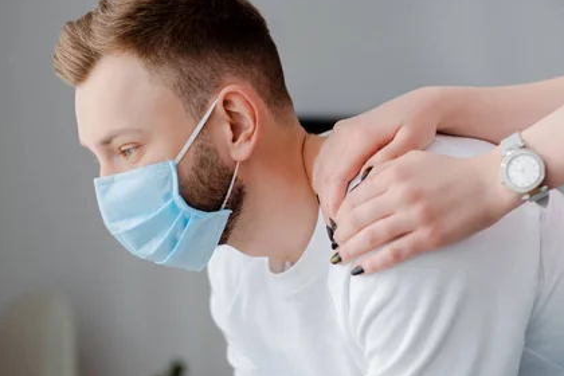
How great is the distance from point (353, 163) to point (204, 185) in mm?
235

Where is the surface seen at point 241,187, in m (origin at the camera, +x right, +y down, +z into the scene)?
(-0.05, 0.00, 1.27)

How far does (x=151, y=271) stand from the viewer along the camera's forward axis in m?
4.29

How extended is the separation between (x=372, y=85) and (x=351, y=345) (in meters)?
3.53

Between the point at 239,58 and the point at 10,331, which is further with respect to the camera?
the point at 10,331

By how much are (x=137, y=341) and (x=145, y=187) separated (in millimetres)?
3117

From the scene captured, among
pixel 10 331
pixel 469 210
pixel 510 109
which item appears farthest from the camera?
pixel 10 331

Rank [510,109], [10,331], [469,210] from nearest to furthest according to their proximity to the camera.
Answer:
[469,210] < [510,109] < [10,331]

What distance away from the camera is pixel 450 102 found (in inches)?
47.3

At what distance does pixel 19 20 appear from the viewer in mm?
4260

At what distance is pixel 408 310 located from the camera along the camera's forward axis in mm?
1006

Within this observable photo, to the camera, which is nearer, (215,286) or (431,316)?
(431,316)

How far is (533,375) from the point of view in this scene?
3.69ft

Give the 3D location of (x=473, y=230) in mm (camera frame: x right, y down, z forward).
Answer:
(191, 42, 952)

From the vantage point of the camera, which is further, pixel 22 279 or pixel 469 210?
pixel 22 279

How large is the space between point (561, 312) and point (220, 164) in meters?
0.47

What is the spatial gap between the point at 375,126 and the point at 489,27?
3.85 meters

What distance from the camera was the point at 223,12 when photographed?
1.31m

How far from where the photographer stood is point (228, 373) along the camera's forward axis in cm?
433

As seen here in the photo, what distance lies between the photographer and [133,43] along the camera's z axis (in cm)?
126

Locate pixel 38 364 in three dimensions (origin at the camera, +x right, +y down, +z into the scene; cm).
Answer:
(-94, 68, 374)

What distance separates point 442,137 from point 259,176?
246mm

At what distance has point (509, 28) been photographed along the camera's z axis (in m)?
4.85
